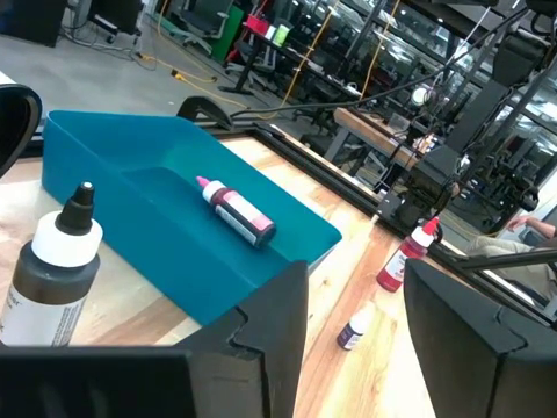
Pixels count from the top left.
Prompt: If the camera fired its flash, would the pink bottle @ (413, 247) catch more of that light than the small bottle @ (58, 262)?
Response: no

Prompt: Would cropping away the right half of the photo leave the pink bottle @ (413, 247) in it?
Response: no

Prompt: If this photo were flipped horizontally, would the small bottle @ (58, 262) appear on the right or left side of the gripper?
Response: right

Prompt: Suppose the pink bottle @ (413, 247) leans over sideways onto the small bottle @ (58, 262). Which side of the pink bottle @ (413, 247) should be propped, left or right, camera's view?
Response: left

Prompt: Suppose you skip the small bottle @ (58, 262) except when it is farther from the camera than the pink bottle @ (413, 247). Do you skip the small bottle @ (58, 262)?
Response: yes

